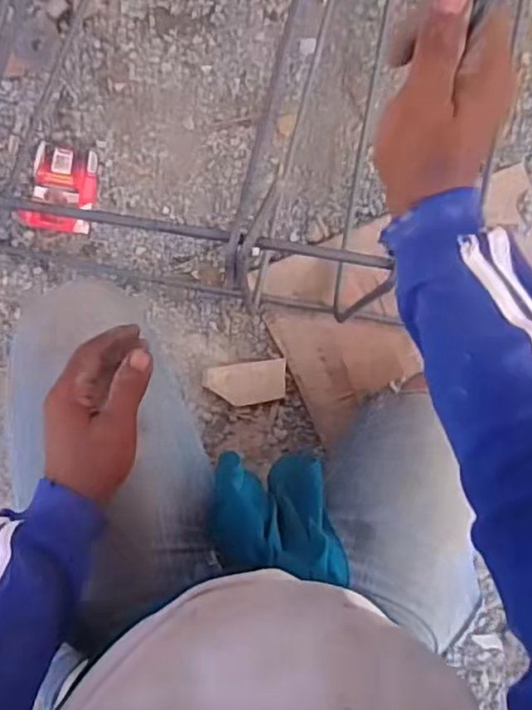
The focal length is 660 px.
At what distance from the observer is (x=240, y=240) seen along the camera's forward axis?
591 mm

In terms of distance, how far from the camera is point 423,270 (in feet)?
1.260

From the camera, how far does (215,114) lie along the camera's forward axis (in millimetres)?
899

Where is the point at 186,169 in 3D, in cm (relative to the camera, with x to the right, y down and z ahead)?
(-10.9, -24.6, 89.3)

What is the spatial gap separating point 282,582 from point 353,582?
0.141 metres

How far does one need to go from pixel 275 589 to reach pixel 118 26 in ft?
2.537

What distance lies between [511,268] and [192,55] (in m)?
0.680

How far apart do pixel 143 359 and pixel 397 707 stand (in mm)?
281

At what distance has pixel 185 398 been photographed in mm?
874

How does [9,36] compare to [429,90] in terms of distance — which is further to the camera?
[9,36]

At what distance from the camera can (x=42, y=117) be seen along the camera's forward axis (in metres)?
0.881

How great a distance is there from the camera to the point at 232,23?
904 millimetres

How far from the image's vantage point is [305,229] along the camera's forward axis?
2.913ft

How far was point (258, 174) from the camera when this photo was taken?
90.3cm

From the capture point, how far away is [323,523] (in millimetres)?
613

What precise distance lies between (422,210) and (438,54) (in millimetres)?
79

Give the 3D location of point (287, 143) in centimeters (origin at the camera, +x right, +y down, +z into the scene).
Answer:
(2.6, -27.9, 89.4)

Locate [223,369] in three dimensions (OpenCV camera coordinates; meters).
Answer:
(-0.058, 0.021, 0.865)

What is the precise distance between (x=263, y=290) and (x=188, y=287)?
0.101m
